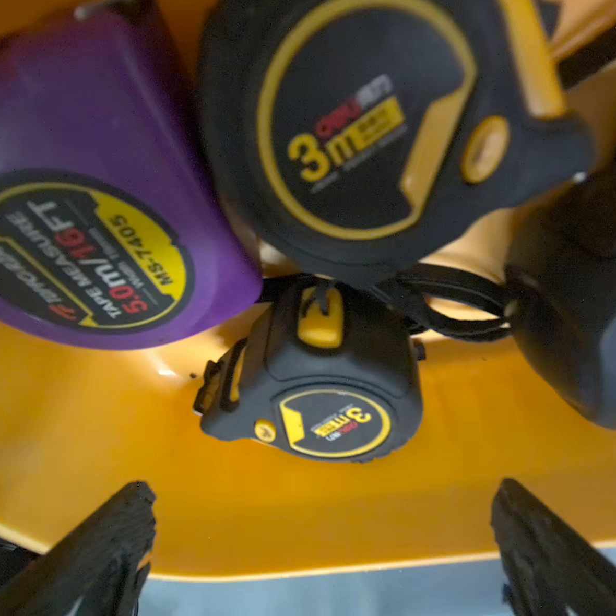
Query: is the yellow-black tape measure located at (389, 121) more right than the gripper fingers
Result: yes
